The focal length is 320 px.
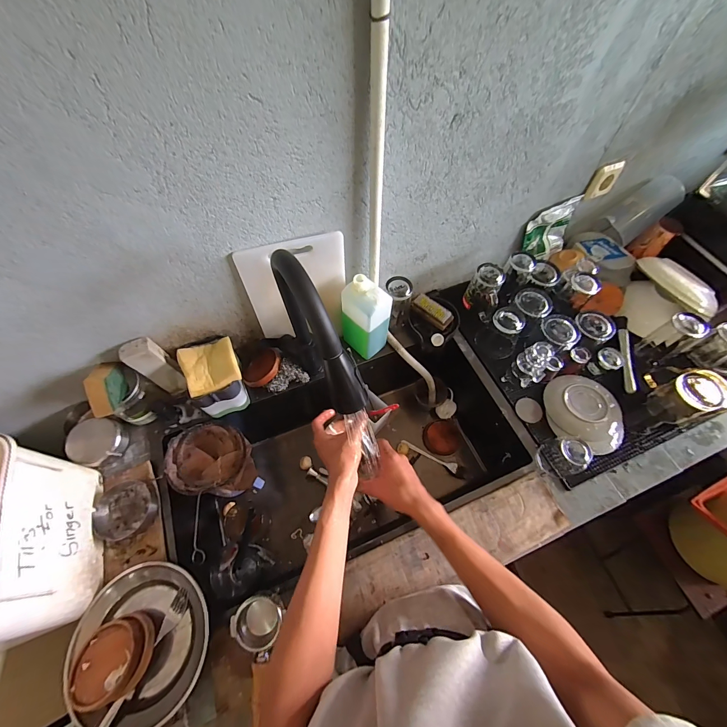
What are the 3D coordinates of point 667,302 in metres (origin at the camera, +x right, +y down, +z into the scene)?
(0.732, -0.146, 0.781)

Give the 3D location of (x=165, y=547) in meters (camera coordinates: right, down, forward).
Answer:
(-0.363, 0.337, 0.594)

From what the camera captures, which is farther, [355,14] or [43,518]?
[43,518]

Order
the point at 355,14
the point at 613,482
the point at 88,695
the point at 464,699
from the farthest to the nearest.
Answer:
the point at 613,482
the point at 88,695
the point at 355,14
the point at 464,699

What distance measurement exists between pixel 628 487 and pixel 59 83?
41.38 inches

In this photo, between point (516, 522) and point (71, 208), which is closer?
point (71, 208)

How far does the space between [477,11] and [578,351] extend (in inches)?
25.13

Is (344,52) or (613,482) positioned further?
(613,482)

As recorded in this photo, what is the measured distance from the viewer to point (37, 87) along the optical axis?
1.023ft

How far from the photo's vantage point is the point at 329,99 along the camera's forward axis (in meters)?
0.42

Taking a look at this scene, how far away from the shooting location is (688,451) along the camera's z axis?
0.71 meters

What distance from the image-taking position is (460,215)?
2.275 feet

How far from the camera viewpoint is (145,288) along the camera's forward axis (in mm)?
530

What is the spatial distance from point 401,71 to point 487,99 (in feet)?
0.55

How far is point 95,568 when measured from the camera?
55.7 centimetres

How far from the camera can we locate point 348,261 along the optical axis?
663mm

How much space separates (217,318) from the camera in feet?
2.15

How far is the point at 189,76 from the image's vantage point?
347 mm

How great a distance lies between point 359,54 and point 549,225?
26.38 inches

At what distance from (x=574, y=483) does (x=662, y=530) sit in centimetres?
81.9

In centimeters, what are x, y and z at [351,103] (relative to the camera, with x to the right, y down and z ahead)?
(-1.6, -34.5, 43.0)

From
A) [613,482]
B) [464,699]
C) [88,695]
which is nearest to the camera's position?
[464,699]

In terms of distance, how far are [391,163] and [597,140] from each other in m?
0.49
